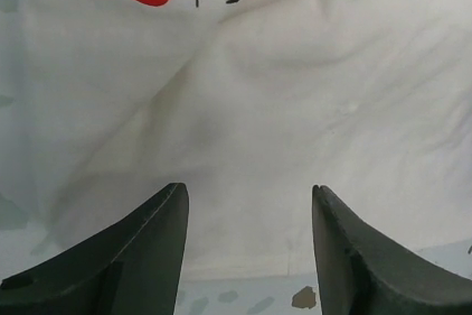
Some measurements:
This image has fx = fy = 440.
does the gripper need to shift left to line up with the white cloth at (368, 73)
no
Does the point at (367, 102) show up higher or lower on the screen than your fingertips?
higher
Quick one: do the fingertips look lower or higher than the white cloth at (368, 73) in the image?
lower
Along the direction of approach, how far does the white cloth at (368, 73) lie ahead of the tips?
approximately 10.0 cm
